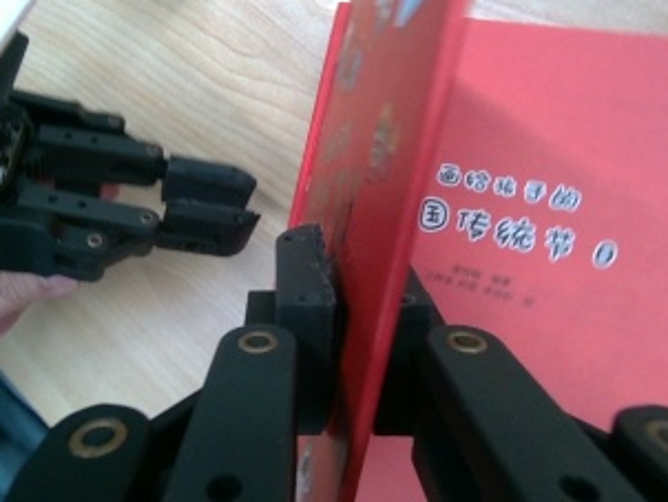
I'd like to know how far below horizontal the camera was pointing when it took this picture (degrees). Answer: 74°
